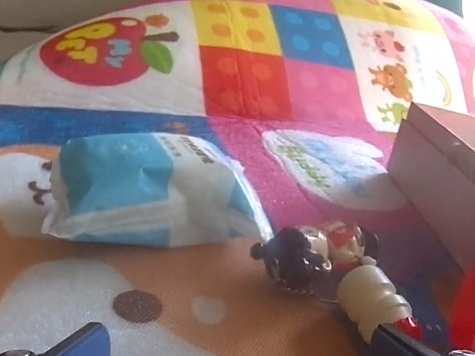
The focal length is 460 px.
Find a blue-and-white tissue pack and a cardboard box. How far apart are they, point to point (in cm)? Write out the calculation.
Blue-and-white tissue pack: at (150, 188), depth: about 21.7 cm
Cardboard box: at (444, 152), depth: about 29.9 cm
Difference across the image: about 19.2 cm
Depth difference = 29.9 - 21.7 = 8.2 cm
Distance = sqrt(difference across the image^2 + depth difference^2) = sqrt(19.2^2 + 8.2^2) = 20.9 cm
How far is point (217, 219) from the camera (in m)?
0.238
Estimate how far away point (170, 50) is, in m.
0.442
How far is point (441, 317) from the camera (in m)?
0.227
